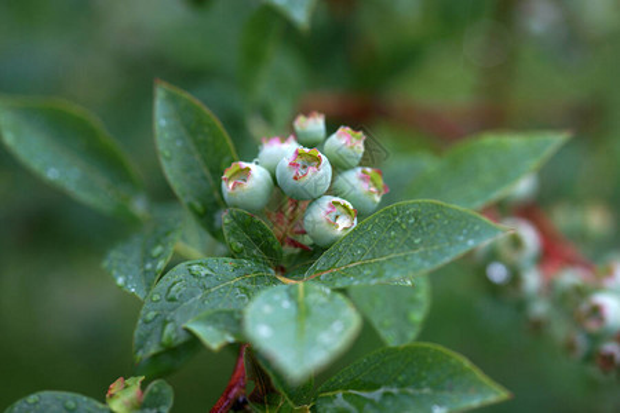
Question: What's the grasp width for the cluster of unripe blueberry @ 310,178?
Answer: About 2.9 centimeters.

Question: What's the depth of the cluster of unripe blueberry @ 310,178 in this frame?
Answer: About 16.4 centimeters.

